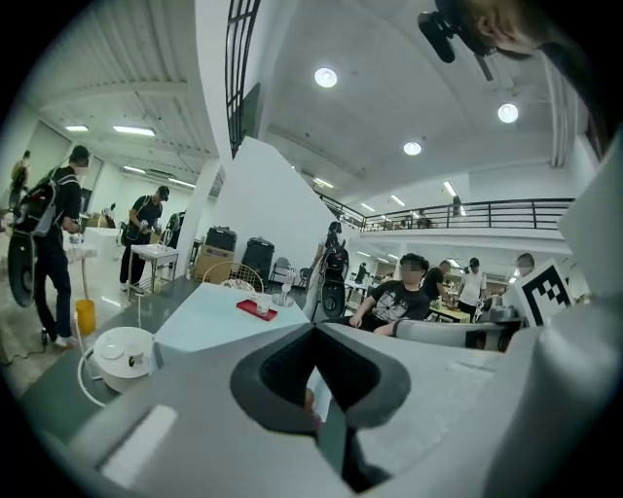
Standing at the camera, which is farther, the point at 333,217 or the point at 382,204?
the point at 382,204

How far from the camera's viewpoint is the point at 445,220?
11.961 ft

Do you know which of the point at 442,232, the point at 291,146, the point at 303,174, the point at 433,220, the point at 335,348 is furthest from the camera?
the point at 303,174

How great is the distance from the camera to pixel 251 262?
2787 millimetres

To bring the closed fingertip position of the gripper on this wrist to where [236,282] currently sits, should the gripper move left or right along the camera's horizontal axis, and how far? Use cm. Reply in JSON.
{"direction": "left", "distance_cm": 73.1}

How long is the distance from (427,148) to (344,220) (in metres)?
4.167

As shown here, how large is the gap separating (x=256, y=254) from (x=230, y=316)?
240.1cm

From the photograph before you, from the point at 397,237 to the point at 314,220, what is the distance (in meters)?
2.905

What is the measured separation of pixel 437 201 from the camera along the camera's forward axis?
5.060 m

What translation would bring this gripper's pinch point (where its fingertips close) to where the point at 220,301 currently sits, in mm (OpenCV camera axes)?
(-475, 205, 549)

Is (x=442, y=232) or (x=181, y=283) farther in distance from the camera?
(x=442, y=232)

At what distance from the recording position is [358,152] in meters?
5.208

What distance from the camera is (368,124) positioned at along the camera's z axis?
12.568 feet

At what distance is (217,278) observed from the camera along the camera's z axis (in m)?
2.369

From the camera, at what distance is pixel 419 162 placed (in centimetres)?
415.2

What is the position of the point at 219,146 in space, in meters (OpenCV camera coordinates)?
(-1.665, -1.878, 2.060)

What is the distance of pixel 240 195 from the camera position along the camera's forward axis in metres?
3.267

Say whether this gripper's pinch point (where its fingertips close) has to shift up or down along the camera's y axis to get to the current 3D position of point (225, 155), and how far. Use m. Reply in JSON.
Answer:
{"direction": "up", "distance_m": 2.061}

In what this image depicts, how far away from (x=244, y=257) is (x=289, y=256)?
4.115 feet

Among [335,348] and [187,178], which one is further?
[187,178]

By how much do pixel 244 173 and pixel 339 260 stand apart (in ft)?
10.761

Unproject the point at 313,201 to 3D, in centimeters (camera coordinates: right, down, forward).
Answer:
(4.9, -139.5, 408.1)

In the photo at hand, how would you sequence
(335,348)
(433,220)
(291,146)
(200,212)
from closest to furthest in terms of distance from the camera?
(335,348) → (200,212) → (433,220) → (291,146)

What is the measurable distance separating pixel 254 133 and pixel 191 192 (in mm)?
3170

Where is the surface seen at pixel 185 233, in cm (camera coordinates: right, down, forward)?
(-227.6, -29.9, 215.9)

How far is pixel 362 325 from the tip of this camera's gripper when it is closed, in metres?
1.236

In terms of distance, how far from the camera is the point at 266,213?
3525 millimetres
